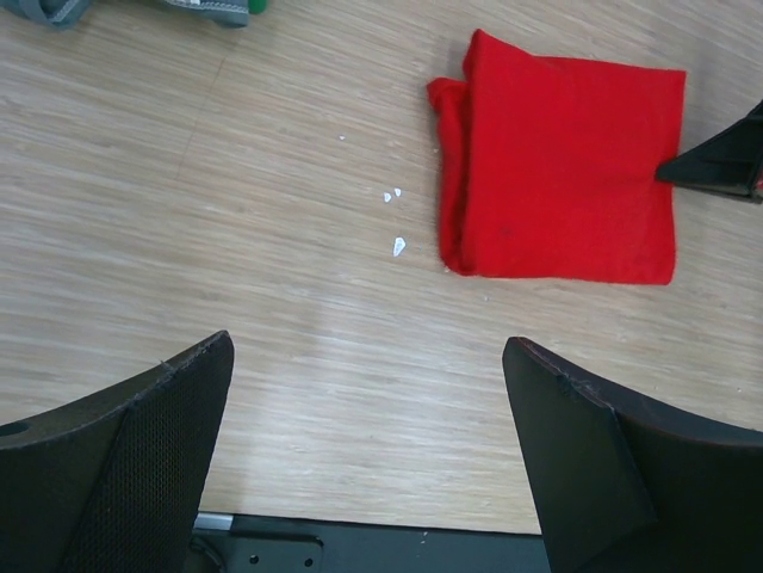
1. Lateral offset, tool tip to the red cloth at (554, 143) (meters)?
right 0.156 m
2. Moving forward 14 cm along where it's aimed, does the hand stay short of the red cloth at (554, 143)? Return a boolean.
true
